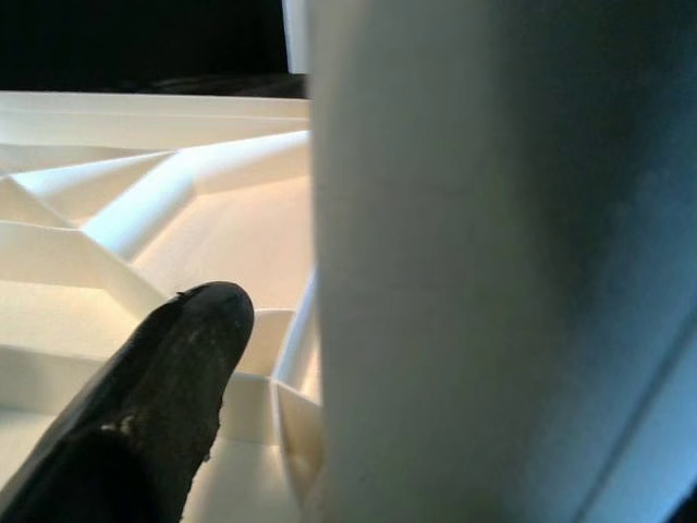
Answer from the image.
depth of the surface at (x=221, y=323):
8.0 centimetres
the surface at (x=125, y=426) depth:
5.7 centimetres
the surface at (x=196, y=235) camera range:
20.3 centimetres
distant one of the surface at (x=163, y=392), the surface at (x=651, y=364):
the surface at (x=651, y=364)
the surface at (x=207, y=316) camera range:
7.7 centimetres
